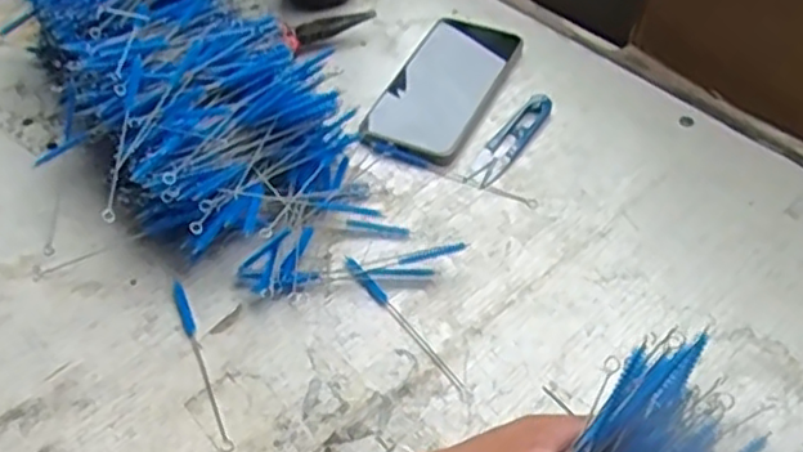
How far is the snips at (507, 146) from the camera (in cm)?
58.5
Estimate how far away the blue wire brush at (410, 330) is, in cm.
48.5
